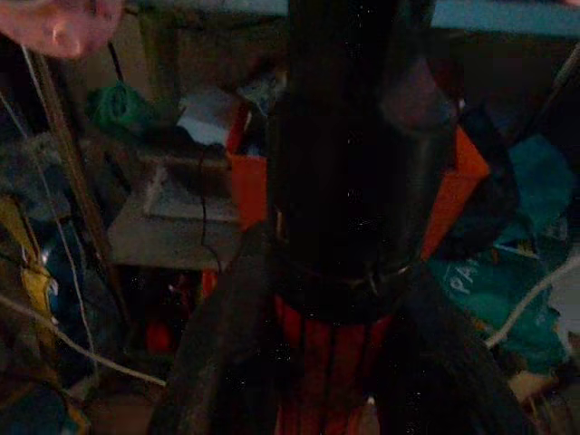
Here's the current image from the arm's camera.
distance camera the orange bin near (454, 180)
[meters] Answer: 0.413
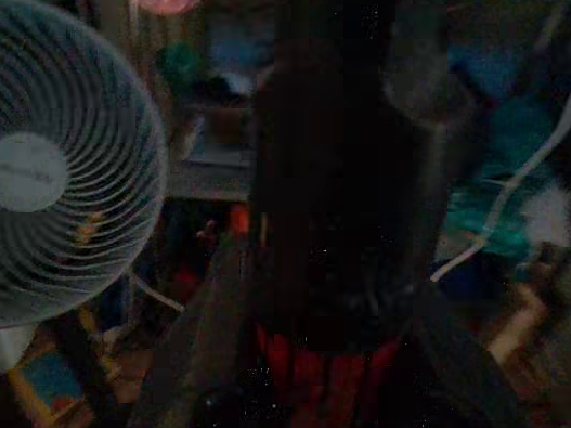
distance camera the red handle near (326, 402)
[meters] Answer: 0.064
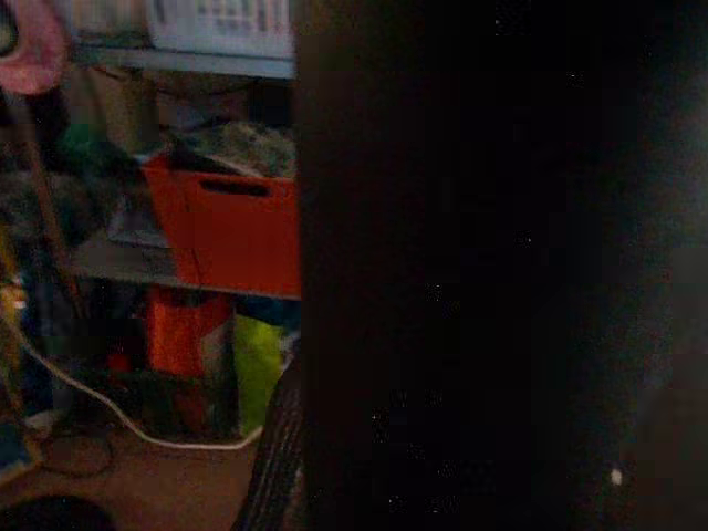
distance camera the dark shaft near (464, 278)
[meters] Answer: 0.045
